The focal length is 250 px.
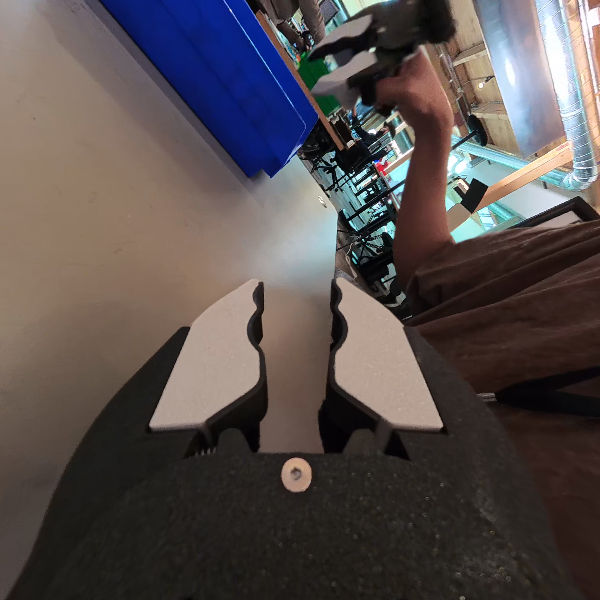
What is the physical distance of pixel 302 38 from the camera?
1833 mm

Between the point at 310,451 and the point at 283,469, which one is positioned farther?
the point at 310,451

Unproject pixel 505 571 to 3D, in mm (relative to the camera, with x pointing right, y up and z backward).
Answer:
(31, -41, -38)

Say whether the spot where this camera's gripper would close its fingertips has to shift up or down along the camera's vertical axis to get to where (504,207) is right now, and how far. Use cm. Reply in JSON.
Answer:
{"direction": "up", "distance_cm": 173.0}

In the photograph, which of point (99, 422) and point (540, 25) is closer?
point (99, 422)

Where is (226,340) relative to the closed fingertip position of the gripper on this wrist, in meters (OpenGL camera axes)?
(-0.024, -0.023, 0.057)

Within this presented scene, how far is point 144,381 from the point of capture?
0.237ft

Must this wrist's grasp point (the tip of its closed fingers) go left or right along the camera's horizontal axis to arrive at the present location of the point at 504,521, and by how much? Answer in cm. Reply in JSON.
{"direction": "right", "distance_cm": 3.9}

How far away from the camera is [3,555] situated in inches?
3.21

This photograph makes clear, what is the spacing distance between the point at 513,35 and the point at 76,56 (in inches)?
181.45

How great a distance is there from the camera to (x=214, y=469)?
0.050 m

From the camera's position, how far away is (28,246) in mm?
124

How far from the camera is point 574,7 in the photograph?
2366mm

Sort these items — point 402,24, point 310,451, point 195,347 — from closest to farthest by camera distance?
point 195,347
point 310,451
point 402,24

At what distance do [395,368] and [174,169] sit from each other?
26.2cm

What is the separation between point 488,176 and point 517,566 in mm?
6631

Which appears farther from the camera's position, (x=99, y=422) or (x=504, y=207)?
(x=504, y=207)

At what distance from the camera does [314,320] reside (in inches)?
12.41

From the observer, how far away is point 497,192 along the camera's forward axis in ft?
11.673

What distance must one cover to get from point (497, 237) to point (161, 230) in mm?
446

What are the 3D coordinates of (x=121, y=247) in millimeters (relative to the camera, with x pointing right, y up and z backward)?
(-114, 34, -161)

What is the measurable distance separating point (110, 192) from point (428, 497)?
22.6 centimetres

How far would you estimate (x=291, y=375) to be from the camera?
0.233 meters

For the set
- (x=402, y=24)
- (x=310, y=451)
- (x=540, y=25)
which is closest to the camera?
(x=310, y=451)

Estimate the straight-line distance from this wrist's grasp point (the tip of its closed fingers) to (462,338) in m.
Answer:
0.274

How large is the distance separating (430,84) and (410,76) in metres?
0.032

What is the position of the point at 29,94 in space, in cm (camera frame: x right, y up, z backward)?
(-17.1, 13.0, -15.9)
